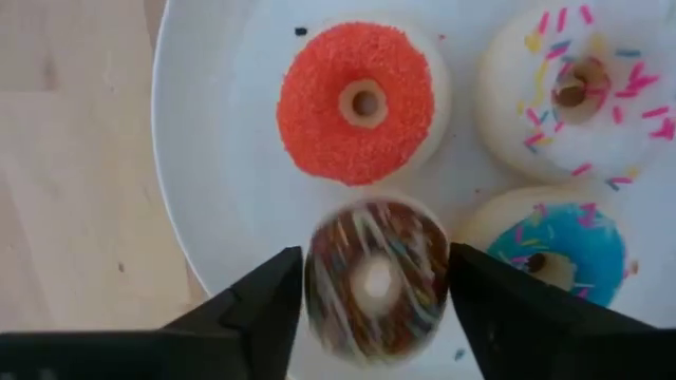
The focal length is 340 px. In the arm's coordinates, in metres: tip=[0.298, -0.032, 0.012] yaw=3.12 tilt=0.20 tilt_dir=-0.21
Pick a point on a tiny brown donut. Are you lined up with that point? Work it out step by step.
Tiny brown donut: at (376, 264)
Where the gripper would land: (372, 253)
Offset right in the picture ≈ 0.003 m
Offset up in the picture ≈ 0.007 m, ignoring height (the point only appears below the landing spot because of the viewpoint)
Picture right, in the arm's axes = (cos(yaw), sin(yaw)) = (cos(3.12), sin(3.12)) = (-1.000, 0.022)
Picture up, in the arm's axes = (-sin(yaw), cos(yaw)) = (-0.022, -1.000)
Move = offset right · picture right + offset up · picture up = 0.003 · (-1.000, 0.022) + 0.007 · (-0.022, -1.000) = (-0.003, -0.007) m
New position = tip + move = (0.298, -0.032) + (-0.003, -0.007) = (0.295, -0.039) m
Length of the move = √((-0.003)² + (-0.007)²) = 0.008 m
Lined up (within 0.02 m)? 0.008 < 0.02, so yes
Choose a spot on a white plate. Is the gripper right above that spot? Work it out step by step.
White plate: at (247, 206)
Where the gripper would land: (372, 253)
Offset right in the picture ≈ -0.044 m
Offset up in the picture ≈ 0.011 m
Picture right, in the arm's axes = (cos(yaw), sin(yaw)) = (cos(3.12), sin(3.12)) = (-1.000, 0.022)
Picture up, in the arm's axes = (-sin(yaw), cos(yaw)) = (-0.022, -1.000)
Move = offset right · picture right + offset up · picture up = -0.044 · (-1.000, 0.022) + 0.011 · (-0.022, -1.000) = (0.044, -0.012) m
New position = tip + move = (0.298, -0.032) + (0.044, -0.012) = (0.342, -0.044) m
Length of the move = √(0.044² + (-0.012)²) = 0.046 m
Lined up (within 0.02 m)? 0.046 ≥ 0.02, so no
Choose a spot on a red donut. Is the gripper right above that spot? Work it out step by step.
Red donut: at (364, 105)
Where the gripper would land: (372, 253)
Offset right in the picture ≈ -0.003 m
Offset up in the picture ≈ 0.046 m
Picture right, in the arm's axes = (cos(yaw), sin(yaw)) = (cos(3.12), sin(3.12)) = (-1.000, 0.022)
Picture up, in the arm's axes = (-sin(yaw), cos(yaw)) = (-0.022, -1.000)
Move = offset right · picture right + offset up · picture up = -0.003 · (-1.000, 0.022) + 0.046 · (-0.022, -1.000) = (0.002, -0.046) m
New position = tip + move = (0.298, -0.032) + (0.002, -0.046) = (0.300, -0.078) m
Length of the move = √(0.002² + (-0.046)²) = 0.046 m
Lined up (within 0.02 m)? 0.046 ≥ 0.02, so no
